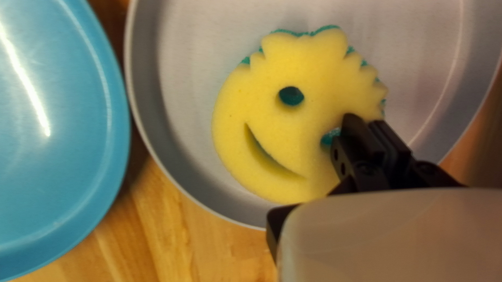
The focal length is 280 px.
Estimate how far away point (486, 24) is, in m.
0.194
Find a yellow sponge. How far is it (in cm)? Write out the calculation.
Location: (288, 94)
Endpoints: (236, 179), (354, 51)
Apparent span = √((354 − 236)² + (179 − 51)²) = 174 px
Actual span ≈ 9.7 cm
Distance = focal length × actual span / apparent span = 280 × 9.7 / 174 = 15.6 cm
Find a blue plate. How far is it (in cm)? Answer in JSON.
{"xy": [65, 124], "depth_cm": 17.7}
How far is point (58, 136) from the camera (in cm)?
17.9
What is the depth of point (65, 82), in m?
0.168
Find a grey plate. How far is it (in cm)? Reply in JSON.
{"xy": [429, 40], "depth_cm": 20.3}
